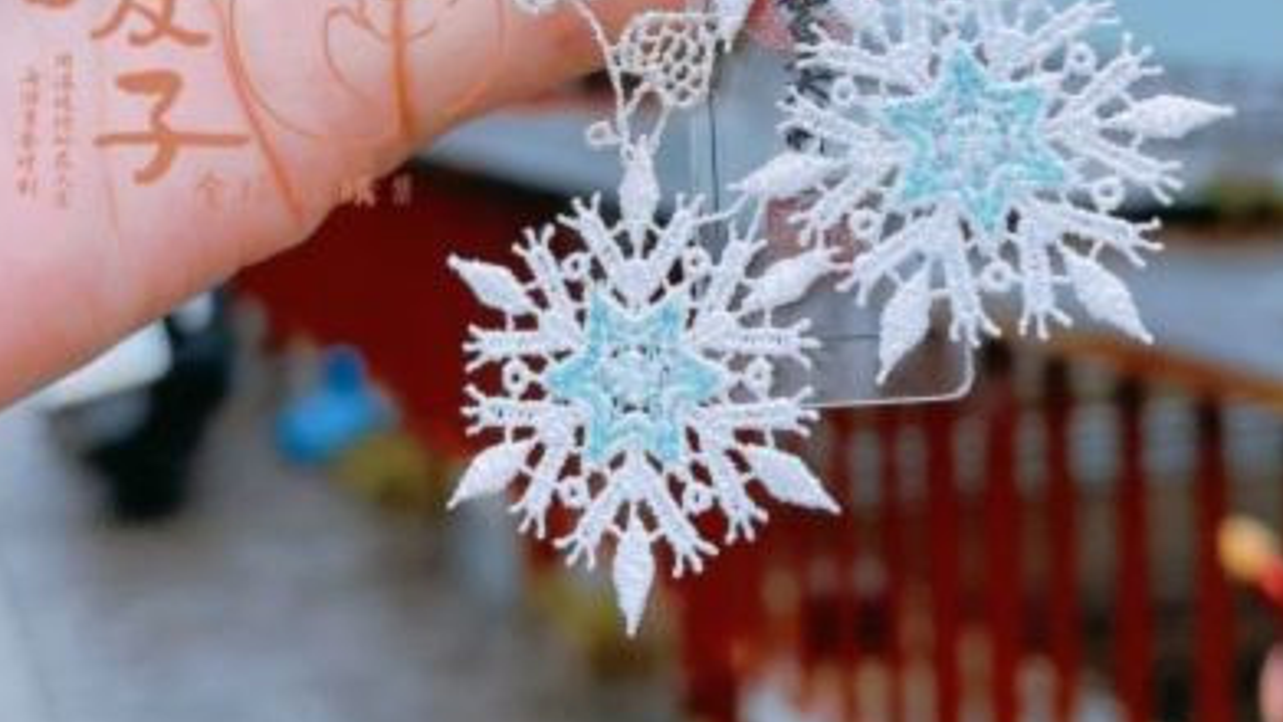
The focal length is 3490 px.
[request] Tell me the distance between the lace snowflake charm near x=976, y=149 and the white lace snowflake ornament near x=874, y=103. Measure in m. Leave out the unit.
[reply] 0.012
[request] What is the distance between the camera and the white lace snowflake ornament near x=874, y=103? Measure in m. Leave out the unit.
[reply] 0.363
